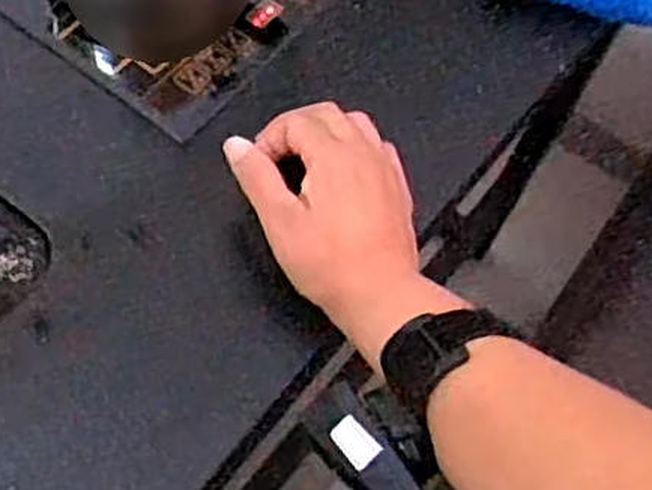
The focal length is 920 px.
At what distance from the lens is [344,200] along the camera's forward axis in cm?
46.3

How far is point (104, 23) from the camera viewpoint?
59.0 centimetres

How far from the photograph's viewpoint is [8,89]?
56.3 cm

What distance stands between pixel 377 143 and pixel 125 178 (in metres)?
0.150

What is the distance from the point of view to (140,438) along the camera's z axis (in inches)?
18.41

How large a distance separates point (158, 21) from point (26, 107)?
10.2cm

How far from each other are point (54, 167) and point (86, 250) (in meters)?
0.061

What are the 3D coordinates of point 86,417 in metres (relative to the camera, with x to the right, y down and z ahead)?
(-0.125, 0.090, 0.470)

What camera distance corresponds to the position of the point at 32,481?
0.450 metres

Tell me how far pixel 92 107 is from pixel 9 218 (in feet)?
0.297

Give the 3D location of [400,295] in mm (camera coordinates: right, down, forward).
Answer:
(35, 24, 454)

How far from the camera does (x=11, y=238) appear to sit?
1.677 feet

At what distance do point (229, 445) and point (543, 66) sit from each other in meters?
0.349

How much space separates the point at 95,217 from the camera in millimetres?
524

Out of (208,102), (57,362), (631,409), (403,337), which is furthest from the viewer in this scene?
(208,102)

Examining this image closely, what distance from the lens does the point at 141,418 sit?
1.549ft

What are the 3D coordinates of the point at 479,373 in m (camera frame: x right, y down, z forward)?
(0.064, 0.054, 0.402)

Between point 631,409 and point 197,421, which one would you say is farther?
point 197,421

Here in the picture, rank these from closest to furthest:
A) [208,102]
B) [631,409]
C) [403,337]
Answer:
[631,409] < [403,337] < [208,102]

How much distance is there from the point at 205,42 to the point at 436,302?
0.241 meters

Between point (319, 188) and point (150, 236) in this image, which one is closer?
point (319, 188)

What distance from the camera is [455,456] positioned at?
1.326 feet

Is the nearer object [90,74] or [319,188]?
[319,188]
